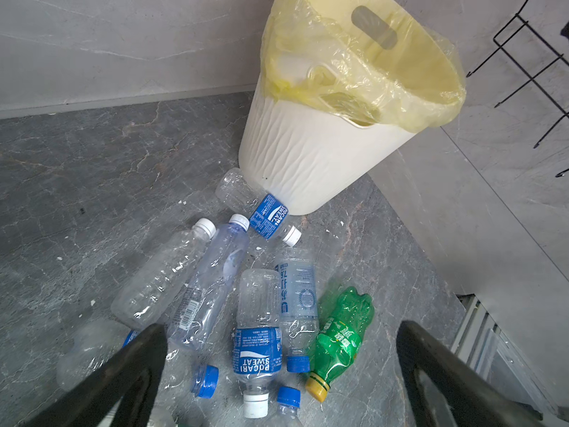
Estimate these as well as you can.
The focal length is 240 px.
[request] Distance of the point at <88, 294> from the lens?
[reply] 0.305 m
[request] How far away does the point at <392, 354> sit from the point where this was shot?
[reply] 0.451 m
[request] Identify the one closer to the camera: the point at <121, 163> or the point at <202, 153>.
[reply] the point at <121, 163>
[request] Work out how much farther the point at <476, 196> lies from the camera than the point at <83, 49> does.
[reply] 0.183 m
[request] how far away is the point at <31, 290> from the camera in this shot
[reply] 0.284 m
